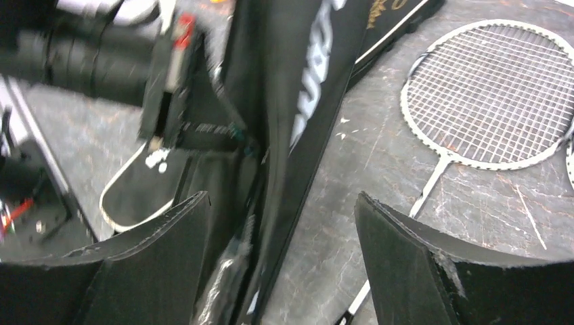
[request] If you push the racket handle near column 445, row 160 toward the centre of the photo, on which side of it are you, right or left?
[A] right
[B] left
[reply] [A] right
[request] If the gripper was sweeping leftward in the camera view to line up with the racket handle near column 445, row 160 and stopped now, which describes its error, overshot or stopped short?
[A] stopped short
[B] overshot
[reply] [B] overshot
